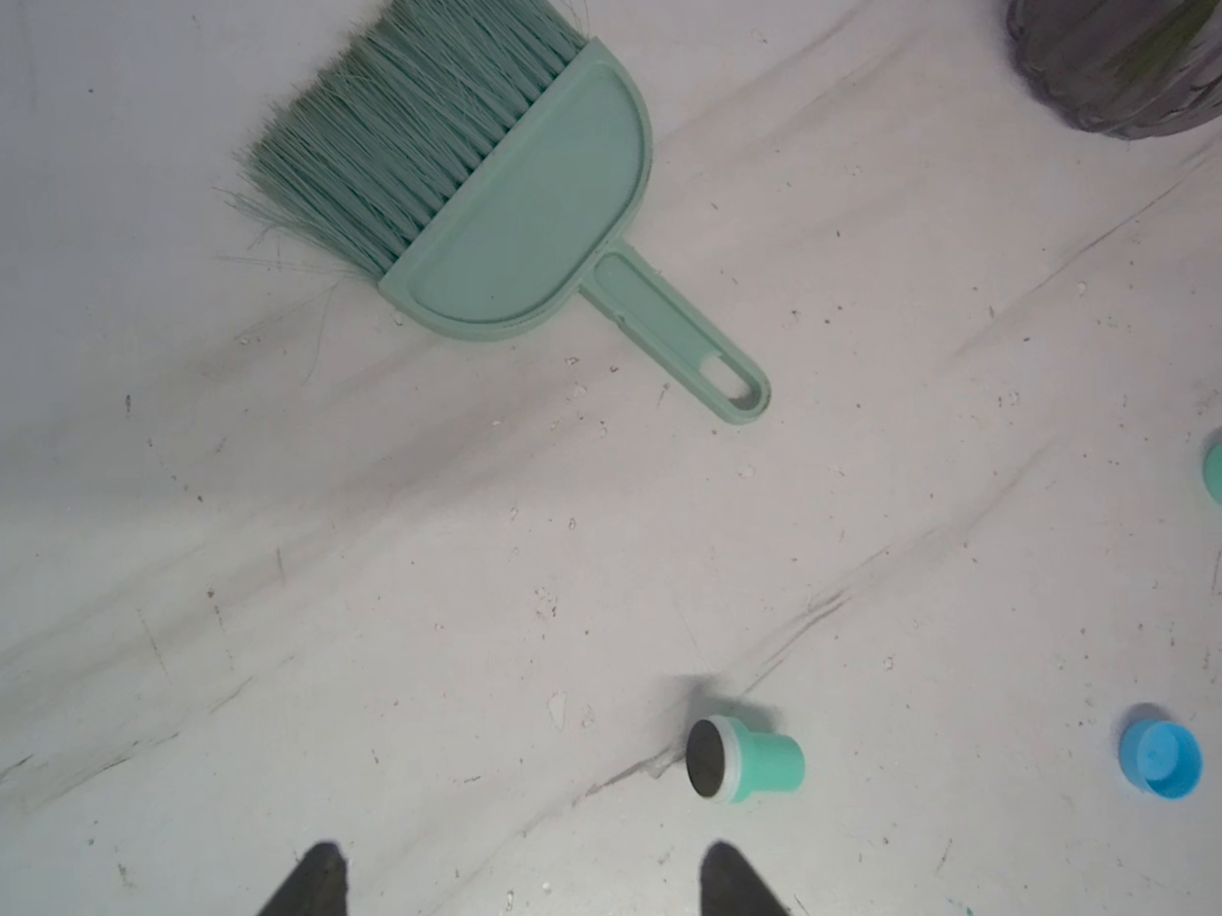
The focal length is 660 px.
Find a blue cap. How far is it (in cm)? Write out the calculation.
Pixel: (1161, 755)
Edge pixels: (1149, 792), (1172, 723)
Apparent size = sqrt((1172 - 1149)**2 + (792 - 723)**2) = 73 px
Physical size ~ 2.6 cm
Distance = focal length * physical size / apparent size = 660 * 2.6 / 73 = 23.5 cm
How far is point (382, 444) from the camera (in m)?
0.233
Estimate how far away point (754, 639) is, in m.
0.240
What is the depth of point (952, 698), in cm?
24.5
